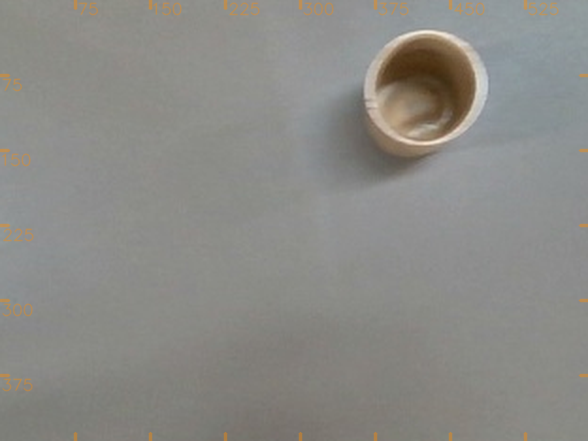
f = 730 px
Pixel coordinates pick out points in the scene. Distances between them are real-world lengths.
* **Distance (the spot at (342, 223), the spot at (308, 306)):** 8 centimeters
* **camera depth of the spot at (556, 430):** 64 centimeters
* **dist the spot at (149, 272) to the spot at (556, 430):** 39 centimeters
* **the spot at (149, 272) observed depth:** 67 centimeters
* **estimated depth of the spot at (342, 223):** 65 centimeters
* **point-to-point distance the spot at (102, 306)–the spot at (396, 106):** 32 centimeters
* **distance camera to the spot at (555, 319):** 64 centimeters
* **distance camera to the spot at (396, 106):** 64 centimeters
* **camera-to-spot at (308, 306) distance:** 66 centimeters
